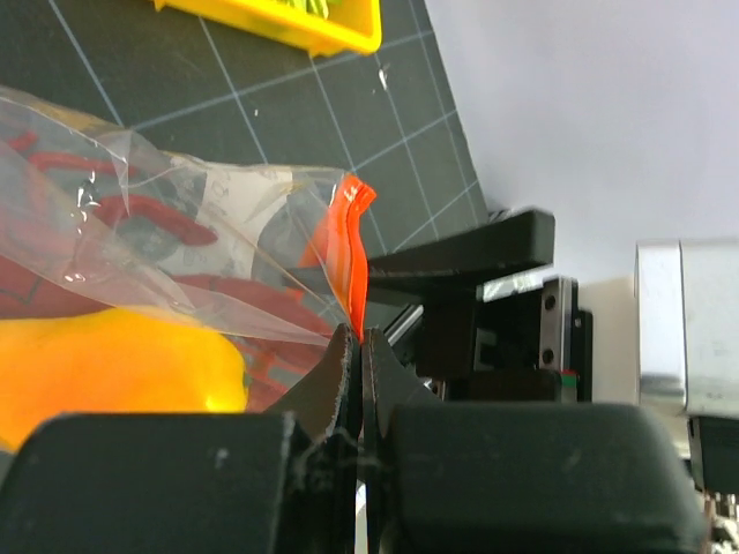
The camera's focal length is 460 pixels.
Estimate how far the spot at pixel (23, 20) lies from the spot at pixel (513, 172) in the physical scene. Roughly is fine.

62 cm or so.

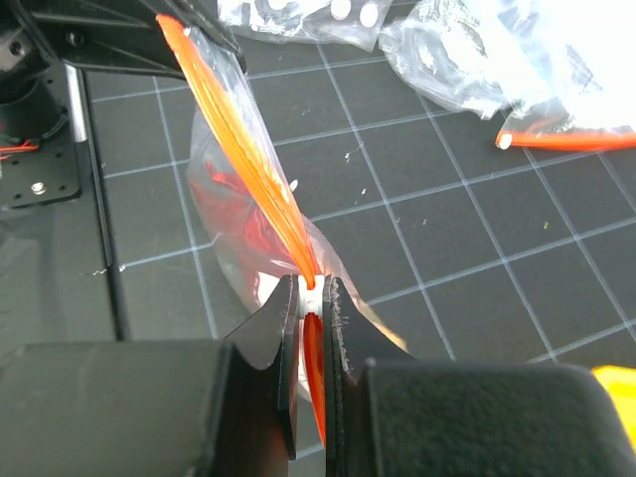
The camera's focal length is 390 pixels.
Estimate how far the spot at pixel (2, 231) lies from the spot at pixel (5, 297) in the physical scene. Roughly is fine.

7 cm or so.

